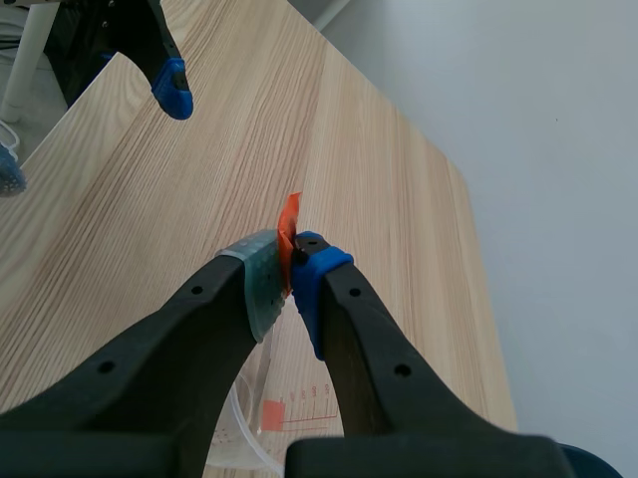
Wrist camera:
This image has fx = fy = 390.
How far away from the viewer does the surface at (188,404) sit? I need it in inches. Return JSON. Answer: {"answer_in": 3.1}
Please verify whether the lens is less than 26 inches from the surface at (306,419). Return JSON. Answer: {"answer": true}
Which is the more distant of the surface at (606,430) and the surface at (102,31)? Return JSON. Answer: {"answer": "surface at (606,430)"}
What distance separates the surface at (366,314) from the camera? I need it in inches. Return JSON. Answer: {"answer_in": 3.2}
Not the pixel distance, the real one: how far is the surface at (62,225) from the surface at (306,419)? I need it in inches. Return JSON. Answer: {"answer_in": 8.5}
